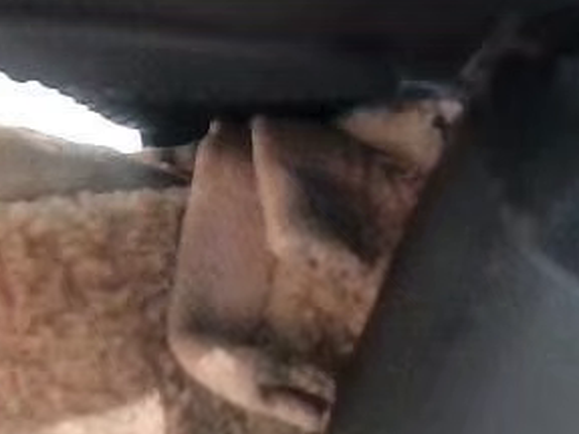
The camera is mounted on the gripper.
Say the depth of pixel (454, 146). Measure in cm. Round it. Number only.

6

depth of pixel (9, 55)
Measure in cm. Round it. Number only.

7

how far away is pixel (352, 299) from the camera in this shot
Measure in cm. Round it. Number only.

7

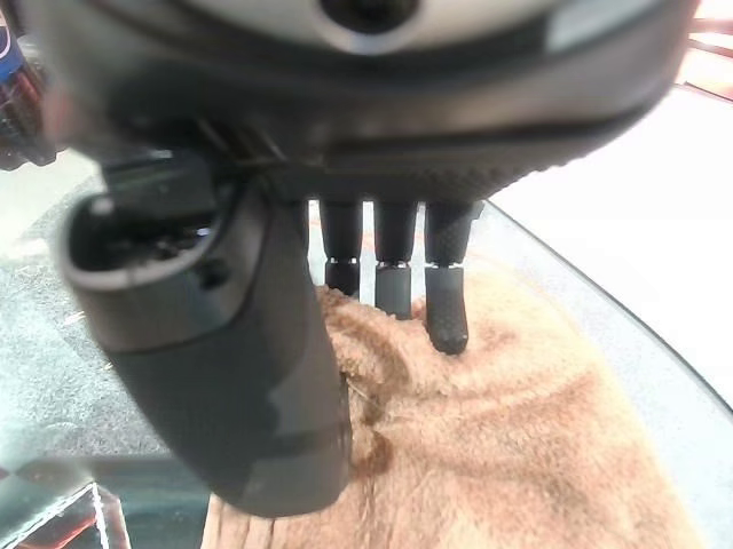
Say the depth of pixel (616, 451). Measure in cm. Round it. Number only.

12

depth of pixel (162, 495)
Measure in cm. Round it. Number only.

15

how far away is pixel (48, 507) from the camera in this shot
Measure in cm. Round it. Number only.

15

